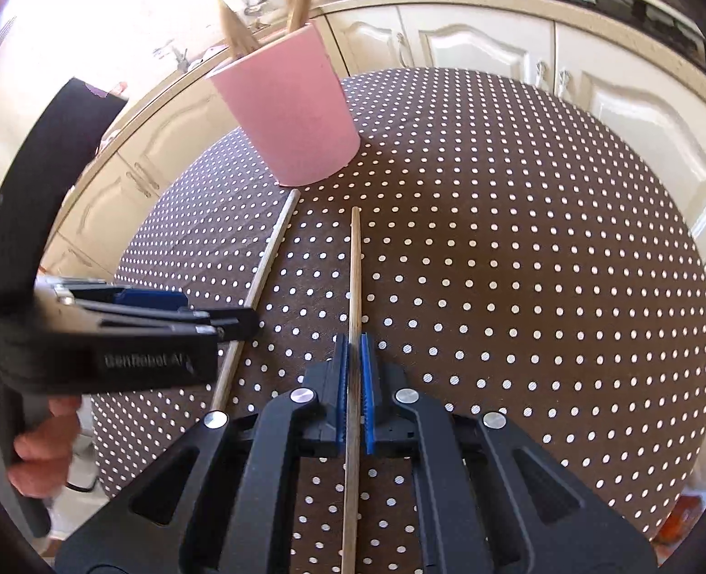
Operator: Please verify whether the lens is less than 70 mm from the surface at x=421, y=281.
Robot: No
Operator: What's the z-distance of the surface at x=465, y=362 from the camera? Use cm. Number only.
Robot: 10.8
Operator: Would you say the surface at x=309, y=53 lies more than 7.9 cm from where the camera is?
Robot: Yes
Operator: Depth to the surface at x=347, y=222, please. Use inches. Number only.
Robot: 6.5
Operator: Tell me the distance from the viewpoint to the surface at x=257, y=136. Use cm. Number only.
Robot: 16.3
